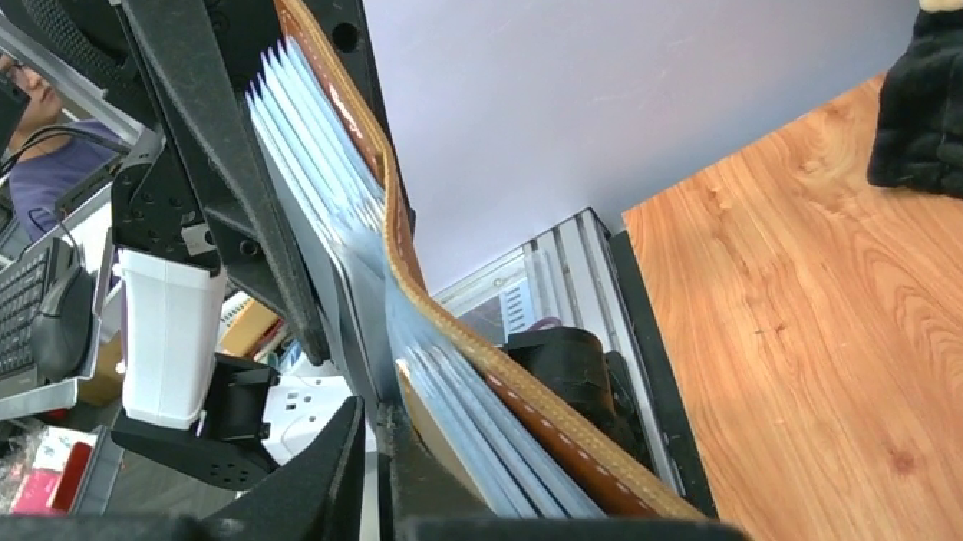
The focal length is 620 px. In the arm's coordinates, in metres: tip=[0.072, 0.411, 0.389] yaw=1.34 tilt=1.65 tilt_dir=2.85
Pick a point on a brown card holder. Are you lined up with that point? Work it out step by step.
Brown card holder: at (626, 490)
Spot straight below the gripper: below the image
Gap right in the image: about 0.056 m
Gap up in the image: about -0.045 m (measured parallel to the ground, though from here the point appears above the landing spot)
Image right, in the arm's axes = (cos(yaw), sin(yaw)) = (cos(1.34), sin(1.34)) = (0.229, 0.973)
Image up, in the arm's axes = (-sin(yaw), cos(yaw)) = (-0.973, 0.229)
Move = gap right * image right + gap up * image up = 0.056 * (0.229, 0.973) + (-0.045) * (-0.973, 0.229) = (0.057, 0.044) m
Target = tip + move = (0.072, 0.411) + (0.057, 0.044) = (0.129, 0.455) m
Length of the move = sqrt(0.057^2 + 0.044^2) = 0.072 m
Lined up (within 0.02 m)? 0.072 >= 0.02, so no
